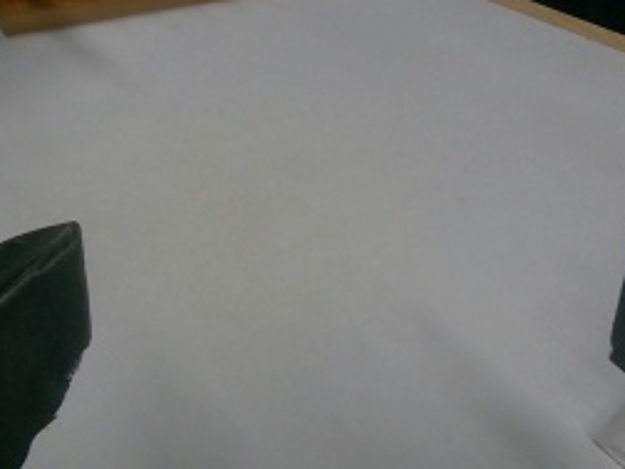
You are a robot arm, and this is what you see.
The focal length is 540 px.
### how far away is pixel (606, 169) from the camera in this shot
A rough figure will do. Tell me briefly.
The camera is separated from pixel (606, 169) by 0.28 m.

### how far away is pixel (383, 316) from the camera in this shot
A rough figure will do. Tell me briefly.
The camera is separated from pixel (383, 316) by 0.20 m.

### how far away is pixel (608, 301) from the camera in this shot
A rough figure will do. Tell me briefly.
The camera is separated from pixel (608, 301) by 0.21 m.

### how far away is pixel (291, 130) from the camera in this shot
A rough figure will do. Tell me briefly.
The camera is separated from pixel (291, 130) by 0.28 m.

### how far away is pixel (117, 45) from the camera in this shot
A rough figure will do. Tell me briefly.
The camera is separated from pixel (117, 45) by 0.34 m.

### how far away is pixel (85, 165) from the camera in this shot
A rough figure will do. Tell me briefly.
The camera is separated from pixel (85, 165) by 0.25 m.

